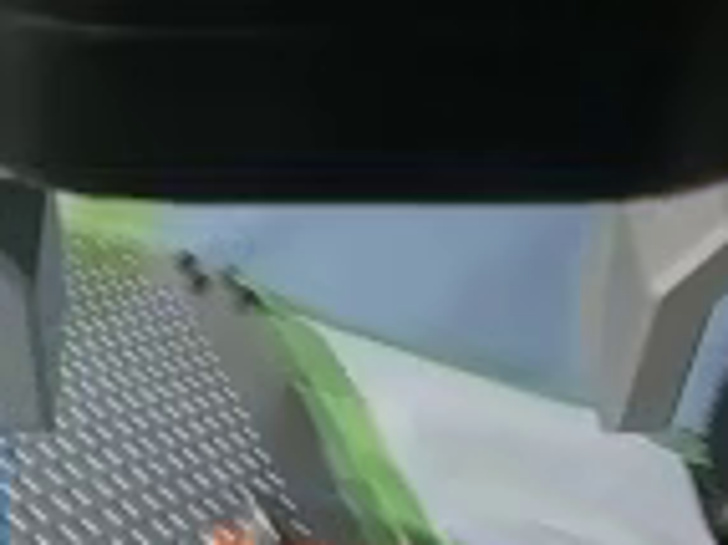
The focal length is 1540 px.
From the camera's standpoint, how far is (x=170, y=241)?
3.009 ft

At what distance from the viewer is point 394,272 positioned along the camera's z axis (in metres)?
1.078

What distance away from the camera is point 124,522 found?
1.841ft

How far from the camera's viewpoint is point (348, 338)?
2.992 ft

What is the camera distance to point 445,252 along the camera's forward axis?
111.5 centimetres

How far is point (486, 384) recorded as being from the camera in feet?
3.121

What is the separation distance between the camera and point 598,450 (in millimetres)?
932

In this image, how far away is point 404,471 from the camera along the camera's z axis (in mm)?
741
